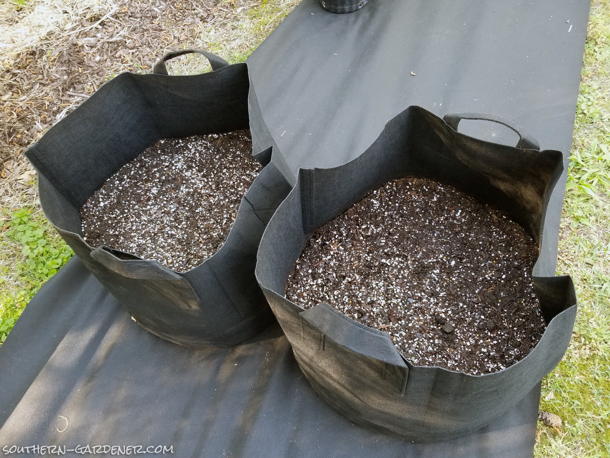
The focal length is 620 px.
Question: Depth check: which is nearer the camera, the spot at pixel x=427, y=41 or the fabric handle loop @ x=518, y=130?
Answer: the fabric handle loop @ x=518, y=130

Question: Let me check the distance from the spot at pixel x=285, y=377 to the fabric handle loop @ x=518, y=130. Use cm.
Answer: about 49.3 centimetres

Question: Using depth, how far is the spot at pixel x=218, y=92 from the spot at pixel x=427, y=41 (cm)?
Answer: about 47.8 centimetres

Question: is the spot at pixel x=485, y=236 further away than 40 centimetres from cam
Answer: yes

